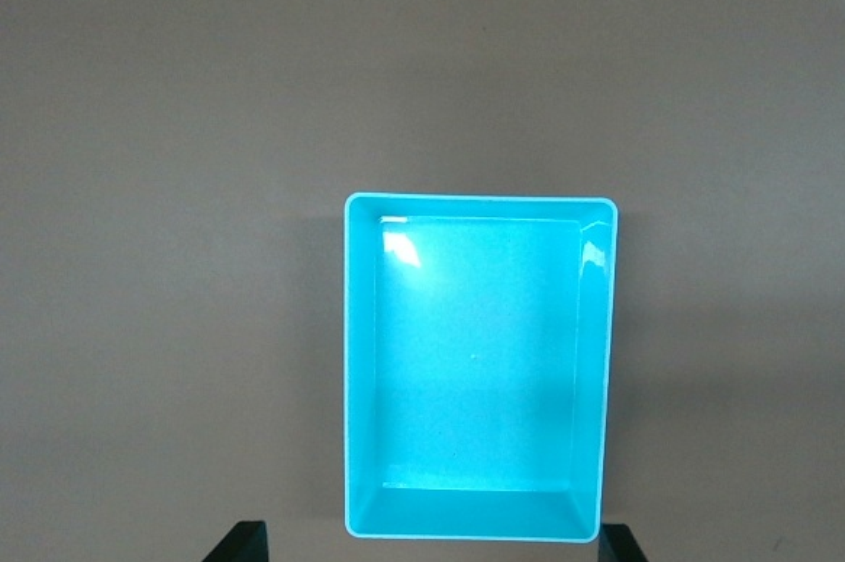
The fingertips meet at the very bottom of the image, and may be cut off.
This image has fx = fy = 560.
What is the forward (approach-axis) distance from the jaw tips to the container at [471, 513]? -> 0.409 m
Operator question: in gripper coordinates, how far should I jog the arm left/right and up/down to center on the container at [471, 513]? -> right 0.013 m / down 0.151 m
